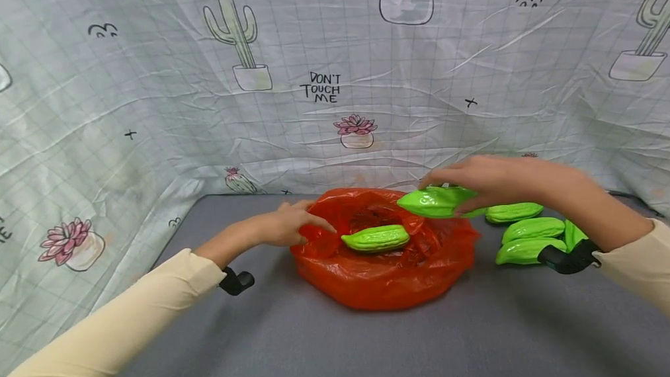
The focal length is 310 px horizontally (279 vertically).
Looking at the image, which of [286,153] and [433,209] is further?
[286,153]

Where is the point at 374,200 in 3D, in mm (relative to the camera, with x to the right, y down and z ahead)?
(71, 24, 554)

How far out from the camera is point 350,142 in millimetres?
645

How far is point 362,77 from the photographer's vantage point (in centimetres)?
54.8

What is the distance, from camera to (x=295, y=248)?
1.689 ft

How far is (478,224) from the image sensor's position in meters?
0.597

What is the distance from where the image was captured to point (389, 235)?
55.3 cm

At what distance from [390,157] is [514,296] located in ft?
1.224

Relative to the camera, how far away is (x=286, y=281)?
0.557m

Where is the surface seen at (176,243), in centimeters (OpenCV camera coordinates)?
(-32.1, 12.6, 67.2)

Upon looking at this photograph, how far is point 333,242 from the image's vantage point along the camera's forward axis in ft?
1.906

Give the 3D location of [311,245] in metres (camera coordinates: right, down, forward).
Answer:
(-0.042, 0.114, 0.560)

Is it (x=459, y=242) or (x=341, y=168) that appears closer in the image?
(x=459, y=242)

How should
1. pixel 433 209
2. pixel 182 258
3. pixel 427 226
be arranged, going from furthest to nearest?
pixel 427 226 > pixel 433 209 > pixel 182 258

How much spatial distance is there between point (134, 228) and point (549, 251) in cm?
66.6

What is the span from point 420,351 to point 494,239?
10.85 inches

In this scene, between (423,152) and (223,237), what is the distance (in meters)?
0.427

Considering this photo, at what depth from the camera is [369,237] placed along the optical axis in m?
0.559

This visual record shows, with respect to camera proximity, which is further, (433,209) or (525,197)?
(433,209)

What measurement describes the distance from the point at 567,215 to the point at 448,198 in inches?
5.83

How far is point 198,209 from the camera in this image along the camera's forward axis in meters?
0.755

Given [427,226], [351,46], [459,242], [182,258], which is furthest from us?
[427,226]

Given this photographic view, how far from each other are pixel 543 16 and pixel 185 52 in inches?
21.88
